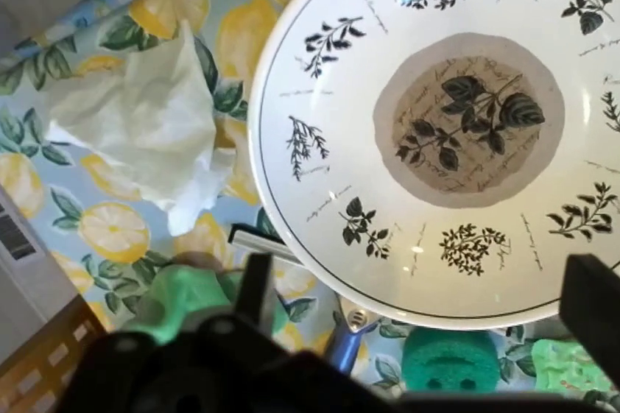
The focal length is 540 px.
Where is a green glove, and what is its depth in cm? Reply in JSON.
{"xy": [182, 296], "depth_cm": 57.0}
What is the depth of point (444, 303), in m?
0.48
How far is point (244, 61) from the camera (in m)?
0.47
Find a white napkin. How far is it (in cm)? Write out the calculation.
Location: (141, 121)
Endpoints: (112, 68), (184, 234)
Apparent span = √((184 - 112)² + (234 - 68)²) = 181 px
Physical span ≈ 16.2 cm
Depth = focal length × physical span / apparent span = 540 × 16.2 / 181 = 48.3 cm
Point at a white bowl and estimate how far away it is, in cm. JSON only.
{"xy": [325, 126], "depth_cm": 46.2}
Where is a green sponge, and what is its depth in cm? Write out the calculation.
Location: (451, 362)
Endpoints: (401, 358), (498, 361)
Apparent span = √((498 - 401)² + (361 - 358)²) = 97 px
Physical span ≈ 9.4 cm
Depth = focal length × physical span / apparent span = 540 × 9.4 / 97 = 52.3 cm
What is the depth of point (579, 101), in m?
0.42
